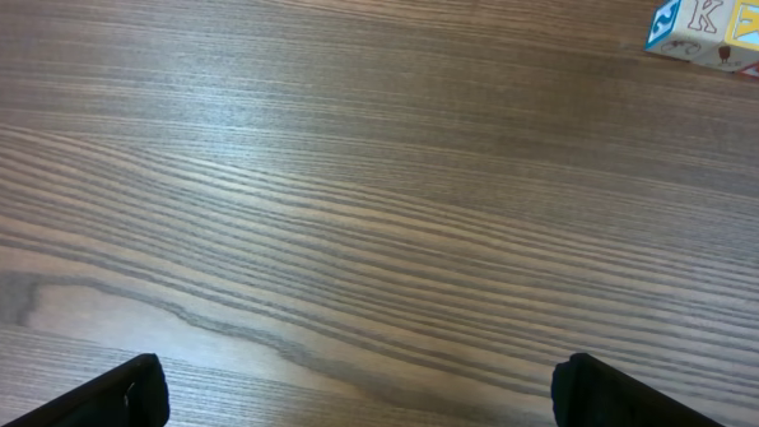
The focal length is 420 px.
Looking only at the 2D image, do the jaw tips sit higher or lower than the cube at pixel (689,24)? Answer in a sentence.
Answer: In the 2D image, the jaw tips appear lower than the cube at pixel (689,24).
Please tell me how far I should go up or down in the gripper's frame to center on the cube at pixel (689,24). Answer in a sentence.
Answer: In the gripper's frame, the vertical correction needed to align with the cube at pixel (689,24) is 7.5 cm up.
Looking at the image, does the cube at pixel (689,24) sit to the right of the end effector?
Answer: Yes
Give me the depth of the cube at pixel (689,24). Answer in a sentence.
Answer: The camera is 25.0 cm from the cube at pixel (689,24).
